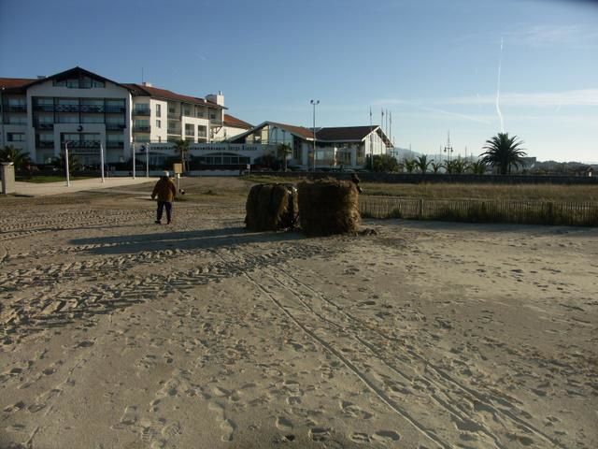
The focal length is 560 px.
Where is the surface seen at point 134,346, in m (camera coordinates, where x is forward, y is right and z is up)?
(5.80, -1.72, -1.27)

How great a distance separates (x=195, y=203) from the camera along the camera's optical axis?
2702 centimetres

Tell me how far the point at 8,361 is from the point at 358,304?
424 centimetres

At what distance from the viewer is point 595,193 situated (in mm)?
35438

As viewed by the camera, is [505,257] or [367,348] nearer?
[367,348]

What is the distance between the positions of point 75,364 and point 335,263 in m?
6.05

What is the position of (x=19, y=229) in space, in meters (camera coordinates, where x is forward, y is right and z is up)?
(15.74, -7.91, -0.15)

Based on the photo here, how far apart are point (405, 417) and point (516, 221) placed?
14.8m

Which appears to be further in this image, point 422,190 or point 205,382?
point 422,190

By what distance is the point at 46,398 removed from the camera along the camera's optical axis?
4555 mm

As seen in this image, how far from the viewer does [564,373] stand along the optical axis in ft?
16.9

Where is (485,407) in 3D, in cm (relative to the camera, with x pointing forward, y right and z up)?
(441, 148, -145)

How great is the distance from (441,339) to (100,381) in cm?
355

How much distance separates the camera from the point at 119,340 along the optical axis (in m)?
6.02

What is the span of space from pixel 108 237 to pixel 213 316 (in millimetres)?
8332

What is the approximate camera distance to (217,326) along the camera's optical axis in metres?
6.51

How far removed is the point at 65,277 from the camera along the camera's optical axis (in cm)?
925

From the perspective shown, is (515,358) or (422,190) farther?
(422,190)

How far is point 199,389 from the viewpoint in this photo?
15.5ft

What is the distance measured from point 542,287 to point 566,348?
3.01 metres

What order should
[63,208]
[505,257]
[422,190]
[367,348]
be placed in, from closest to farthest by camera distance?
[367,348], [505,257], [63,208], [422,190]

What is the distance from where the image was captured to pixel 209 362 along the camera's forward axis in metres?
5.36

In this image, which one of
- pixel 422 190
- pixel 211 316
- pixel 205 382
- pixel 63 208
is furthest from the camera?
pixel 422 190
